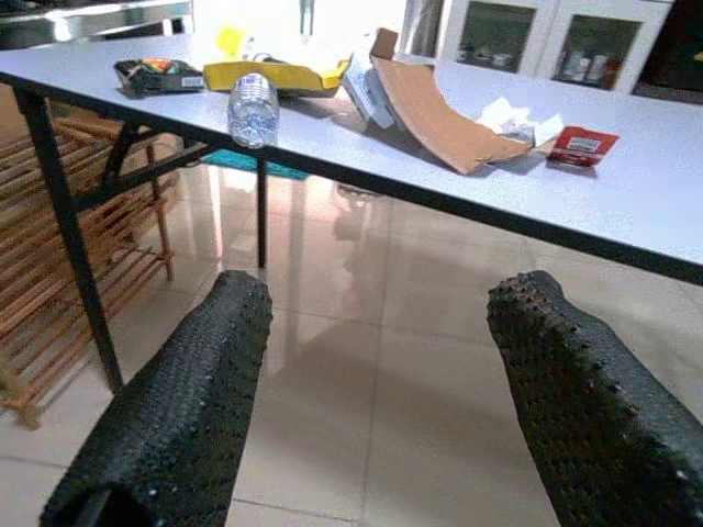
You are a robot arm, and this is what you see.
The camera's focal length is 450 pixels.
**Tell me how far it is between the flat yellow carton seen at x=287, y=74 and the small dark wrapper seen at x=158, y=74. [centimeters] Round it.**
about 15 centimeters

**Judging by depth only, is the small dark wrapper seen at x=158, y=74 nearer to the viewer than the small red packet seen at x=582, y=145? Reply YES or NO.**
NO

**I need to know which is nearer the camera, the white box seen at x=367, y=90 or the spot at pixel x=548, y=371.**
the spot at pixel x=548, y=371

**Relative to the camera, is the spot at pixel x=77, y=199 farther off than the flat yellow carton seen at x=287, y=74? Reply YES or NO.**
YES

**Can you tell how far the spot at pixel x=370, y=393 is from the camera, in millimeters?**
about 1009 millimeters

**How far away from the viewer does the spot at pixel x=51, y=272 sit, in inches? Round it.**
about 35 inches

